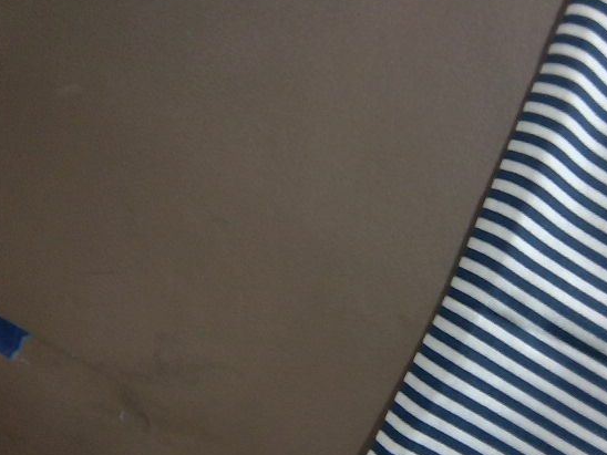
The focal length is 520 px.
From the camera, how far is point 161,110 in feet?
0.530

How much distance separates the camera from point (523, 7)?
6.08 inches

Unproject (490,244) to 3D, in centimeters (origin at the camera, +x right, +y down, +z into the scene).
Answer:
(5.5, 0.5, 15.1)

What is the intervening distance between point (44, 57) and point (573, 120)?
16.3 centimetres

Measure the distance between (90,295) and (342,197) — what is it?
0.084 metres

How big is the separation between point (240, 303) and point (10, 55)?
0.355ft

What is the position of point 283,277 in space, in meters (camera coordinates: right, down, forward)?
(-0.006, 0.015, 0.156)

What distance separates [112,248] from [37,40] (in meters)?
0.071

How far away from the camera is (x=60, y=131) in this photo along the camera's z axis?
0.537 feet

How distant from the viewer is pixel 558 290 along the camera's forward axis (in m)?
0.149

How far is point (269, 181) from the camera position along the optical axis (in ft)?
0.518

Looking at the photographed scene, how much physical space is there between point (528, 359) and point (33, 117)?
0.553 feet

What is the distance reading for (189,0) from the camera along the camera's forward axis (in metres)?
0.162

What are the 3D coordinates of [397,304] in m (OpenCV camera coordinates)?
(0.028, 0.023, 0.153)

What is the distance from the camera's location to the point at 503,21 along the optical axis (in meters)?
0.155

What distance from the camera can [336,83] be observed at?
15.8 centimetres

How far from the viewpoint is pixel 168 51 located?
162mm
